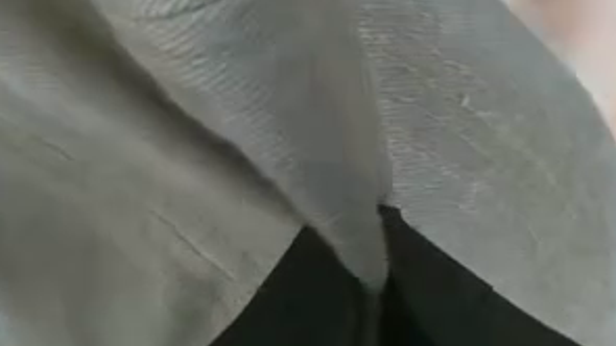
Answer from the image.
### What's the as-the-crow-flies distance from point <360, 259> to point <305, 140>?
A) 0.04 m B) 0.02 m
B) 0.02 m

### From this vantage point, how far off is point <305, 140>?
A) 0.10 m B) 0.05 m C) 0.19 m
A) 0.10 m

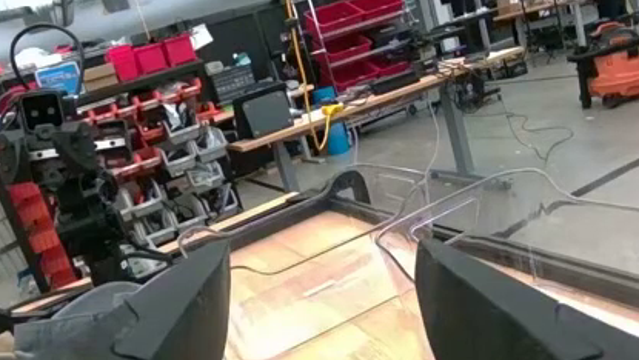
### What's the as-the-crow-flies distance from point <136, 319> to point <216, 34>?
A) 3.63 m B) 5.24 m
B) 5.24 m

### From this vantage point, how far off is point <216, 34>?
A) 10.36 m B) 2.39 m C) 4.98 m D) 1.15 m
C) 4.98 m

